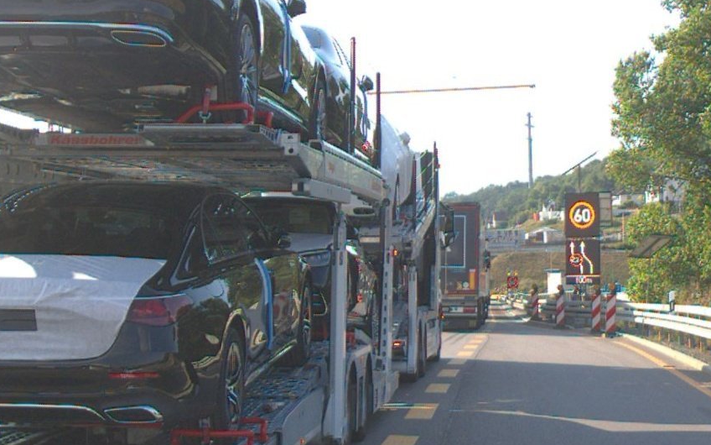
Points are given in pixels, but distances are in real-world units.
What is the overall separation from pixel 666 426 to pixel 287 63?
6438mm

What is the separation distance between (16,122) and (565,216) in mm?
45554

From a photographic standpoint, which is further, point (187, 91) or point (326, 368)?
point (326, 368)

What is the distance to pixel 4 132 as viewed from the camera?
8.15 metres

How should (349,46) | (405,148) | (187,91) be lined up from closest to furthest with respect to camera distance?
1. (187,91)
2. (349,46)
3. (405,148)

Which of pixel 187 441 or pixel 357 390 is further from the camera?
pixel 357 390

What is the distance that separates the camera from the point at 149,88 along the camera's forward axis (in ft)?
25.5

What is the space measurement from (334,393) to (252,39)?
3.19 m

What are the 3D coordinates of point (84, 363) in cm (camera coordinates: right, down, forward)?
(-136, 67, 684)

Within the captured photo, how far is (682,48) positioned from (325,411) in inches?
2838

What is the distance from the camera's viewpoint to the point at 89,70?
8.09 metres

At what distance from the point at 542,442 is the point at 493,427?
119 cm

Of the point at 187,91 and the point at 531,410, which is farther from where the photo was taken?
the point at 531,410

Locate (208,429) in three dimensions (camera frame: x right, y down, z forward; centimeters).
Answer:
(-79, 107, 733)

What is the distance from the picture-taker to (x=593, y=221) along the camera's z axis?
2069 inches

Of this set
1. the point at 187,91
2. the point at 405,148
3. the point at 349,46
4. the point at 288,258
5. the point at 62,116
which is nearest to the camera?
the point at 187,91

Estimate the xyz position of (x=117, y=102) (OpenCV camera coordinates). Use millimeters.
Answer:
(-1533, -732, 8859)

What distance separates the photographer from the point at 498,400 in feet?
55.3

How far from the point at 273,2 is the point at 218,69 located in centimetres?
168

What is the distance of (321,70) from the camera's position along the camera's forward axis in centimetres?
1129

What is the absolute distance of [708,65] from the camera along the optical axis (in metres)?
78.3

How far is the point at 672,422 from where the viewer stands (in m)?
14.1

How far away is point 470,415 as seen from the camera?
49.1ft
